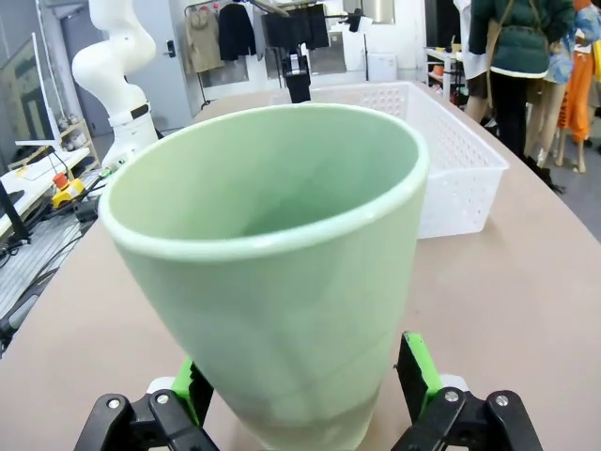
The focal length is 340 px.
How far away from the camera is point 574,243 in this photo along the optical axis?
262mm

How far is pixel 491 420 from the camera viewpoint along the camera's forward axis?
80 millimetres

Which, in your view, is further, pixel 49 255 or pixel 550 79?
pixel 550 79

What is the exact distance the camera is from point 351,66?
346.4 cm

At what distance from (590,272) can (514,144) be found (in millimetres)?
1771

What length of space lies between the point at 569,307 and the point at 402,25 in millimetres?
3876

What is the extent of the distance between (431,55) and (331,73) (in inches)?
49.87

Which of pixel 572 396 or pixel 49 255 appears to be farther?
pixel 49 255

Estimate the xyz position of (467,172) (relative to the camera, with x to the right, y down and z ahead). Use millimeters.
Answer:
(127, -49, 242)

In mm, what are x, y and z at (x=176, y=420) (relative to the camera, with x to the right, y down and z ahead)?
(-36, 53, 82)

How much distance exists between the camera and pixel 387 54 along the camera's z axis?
330.2 cm

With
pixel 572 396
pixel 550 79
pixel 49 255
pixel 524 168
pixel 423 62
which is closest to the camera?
pixel 572 396

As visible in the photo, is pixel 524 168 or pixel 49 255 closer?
pixel 524 168

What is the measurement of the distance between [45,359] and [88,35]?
4.638 meters

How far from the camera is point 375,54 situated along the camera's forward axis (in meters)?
3.304

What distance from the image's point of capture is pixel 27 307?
41.4cm

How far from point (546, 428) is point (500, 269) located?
0.470ft

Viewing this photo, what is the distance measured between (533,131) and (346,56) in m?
2.302

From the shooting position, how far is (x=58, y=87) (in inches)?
112.80

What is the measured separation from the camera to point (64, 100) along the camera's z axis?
10.096 ft

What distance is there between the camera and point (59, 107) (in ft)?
8.742

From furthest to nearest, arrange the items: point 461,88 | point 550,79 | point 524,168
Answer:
point 461,88
point 550,79
point 524,168

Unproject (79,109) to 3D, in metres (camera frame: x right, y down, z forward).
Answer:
(-2.868, -1.601, 3.472)
